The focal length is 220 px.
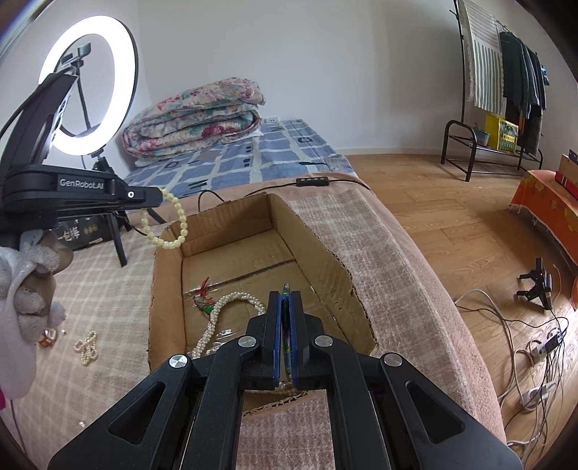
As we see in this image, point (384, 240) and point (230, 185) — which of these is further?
point (230, 185)

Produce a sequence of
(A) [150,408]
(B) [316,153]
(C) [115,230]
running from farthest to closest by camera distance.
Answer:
(B) [316,153] → (C) [115,230] → (A) [150,408]

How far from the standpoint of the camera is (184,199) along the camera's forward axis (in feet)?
1.592

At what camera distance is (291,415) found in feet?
0.470

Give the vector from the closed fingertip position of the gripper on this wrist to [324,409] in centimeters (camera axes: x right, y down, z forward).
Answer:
(3.2, 10.5, 1.5)

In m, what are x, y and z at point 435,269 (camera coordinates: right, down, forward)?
(0.518, 0.100, 0.630)

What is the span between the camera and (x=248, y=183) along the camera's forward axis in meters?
0.541

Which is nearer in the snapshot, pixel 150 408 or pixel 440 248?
pixel 150 408

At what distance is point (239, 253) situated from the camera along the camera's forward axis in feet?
1.005

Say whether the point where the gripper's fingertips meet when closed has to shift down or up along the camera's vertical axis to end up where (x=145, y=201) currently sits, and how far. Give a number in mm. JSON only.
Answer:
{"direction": "up", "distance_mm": 70}

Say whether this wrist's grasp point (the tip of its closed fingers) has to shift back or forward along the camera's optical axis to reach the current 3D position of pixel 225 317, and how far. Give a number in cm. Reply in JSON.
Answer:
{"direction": "forward", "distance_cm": 9.6}

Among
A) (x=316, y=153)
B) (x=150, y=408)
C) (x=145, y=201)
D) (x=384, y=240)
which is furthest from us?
(x=316, y=153)

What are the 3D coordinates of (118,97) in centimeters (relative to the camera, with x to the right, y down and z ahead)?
(-24.1, -20.7, 20.4)

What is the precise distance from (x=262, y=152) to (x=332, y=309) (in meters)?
0.667

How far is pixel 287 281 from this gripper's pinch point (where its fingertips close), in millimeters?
131

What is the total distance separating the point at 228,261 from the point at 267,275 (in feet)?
0.211

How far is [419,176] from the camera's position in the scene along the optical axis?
118.2 cm

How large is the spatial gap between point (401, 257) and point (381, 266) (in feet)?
0.097

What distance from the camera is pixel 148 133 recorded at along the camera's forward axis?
85.4cm

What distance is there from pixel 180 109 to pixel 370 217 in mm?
959

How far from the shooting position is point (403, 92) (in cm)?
119.9

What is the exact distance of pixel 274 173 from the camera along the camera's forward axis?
0.569 metres

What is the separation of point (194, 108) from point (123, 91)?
0.756m

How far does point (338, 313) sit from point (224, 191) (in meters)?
0.385

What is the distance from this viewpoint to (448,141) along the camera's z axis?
4.449ft

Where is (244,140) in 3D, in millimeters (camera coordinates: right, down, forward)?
(-187, -466, 954)

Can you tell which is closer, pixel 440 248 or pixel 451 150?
pixel 440 248
